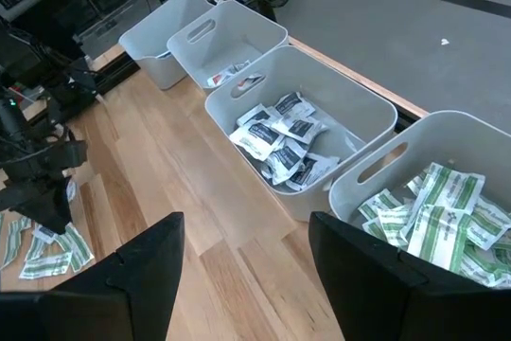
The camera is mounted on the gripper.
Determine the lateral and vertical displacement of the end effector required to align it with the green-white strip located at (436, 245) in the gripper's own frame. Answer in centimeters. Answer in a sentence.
The in-plane displacement from the gripper axis to the green-white strip located at (436, 245) amounts to 15.6 centimeters right and 8.3 centimeters down.
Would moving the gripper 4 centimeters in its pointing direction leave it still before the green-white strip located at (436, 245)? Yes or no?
yes
